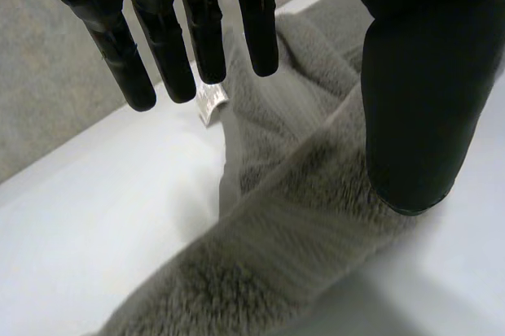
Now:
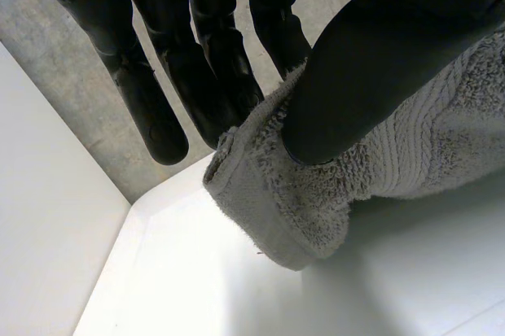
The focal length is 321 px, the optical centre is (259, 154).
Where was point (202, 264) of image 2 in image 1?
[19, 267]
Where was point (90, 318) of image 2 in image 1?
out of view
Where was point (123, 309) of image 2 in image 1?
out of view
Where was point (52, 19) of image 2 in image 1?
out of view
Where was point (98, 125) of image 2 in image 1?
out of view
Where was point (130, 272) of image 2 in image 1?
out of view
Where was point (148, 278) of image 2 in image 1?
out of view
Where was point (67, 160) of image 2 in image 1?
out of view
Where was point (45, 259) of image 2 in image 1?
out of view
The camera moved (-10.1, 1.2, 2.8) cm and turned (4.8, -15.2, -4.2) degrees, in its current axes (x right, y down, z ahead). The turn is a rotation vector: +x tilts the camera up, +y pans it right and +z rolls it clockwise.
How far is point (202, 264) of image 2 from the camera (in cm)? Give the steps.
In image 1: (19, 267)
Lens distortion: small
Corrected for the turn = (19, 267) rotated by (-4.8, 15.2, 4.2) degrees = (120, 266)
Parallax in x = 120 - 202 = -82 px
Pixels from centre = 120 - 259 = -139 px
Depth = (focal length × move right - pixels from centre × move ahead) / parallax = (321 × (-10.1) - (-139) × 2.8) / (-82) = (-3242.1 - (-389.2)) / (-82) = -2852.9 / (-82) = 34.8 cm
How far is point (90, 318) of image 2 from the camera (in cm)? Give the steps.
In image 1: out of view, so can't triangulate
Estimated depth ≈ 37.1 cm
